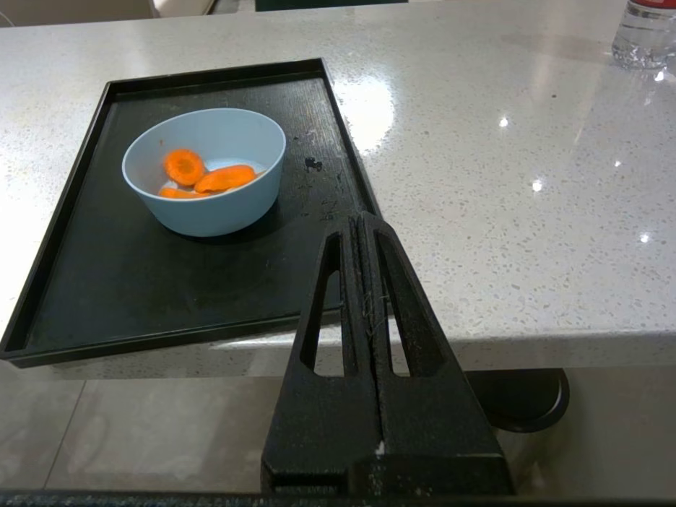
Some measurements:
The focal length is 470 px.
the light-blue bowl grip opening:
11 cm
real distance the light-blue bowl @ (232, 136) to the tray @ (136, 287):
15 cm
